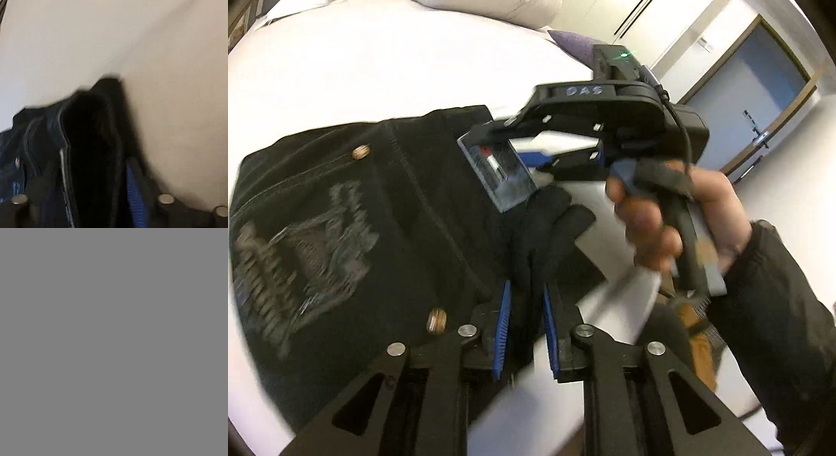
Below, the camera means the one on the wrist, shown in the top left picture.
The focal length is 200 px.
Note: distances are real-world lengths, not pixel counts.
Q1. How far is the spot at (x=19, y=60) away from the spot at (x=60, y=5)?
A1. 15.9 cm

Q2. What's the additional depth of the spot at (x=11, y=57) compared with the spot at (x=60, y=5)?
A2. 14.5 cm

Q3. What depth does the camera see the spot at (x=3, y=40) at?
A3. 54.8 cm

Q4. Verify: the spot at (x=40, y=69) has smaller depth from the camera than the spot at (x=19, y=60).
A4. yes

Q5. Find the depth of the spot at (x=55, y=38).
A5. 24.4 cm

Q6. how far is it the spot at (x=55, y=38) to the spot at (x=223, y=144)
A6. 23.5 cm

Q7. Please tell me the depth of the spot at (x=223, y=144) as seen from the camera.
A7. 9.0 cm

